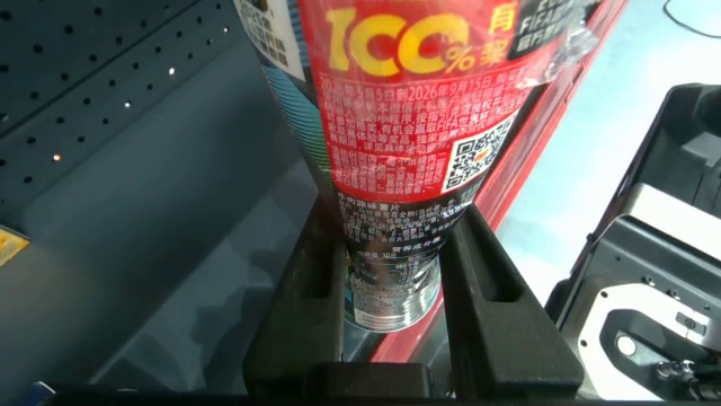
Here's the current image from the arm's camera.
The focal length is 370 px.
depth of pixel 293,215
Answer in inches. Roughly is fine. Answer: 11
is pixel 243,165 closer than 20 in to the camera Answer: yes
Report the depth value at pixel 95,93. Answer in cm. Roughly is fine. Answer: 30
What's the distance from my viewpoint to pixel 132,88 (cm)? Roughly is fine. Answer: 33
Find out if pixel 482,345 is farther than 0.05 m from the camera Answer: yes
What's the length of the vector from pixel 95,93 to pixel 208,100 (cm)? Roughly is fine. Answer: 9
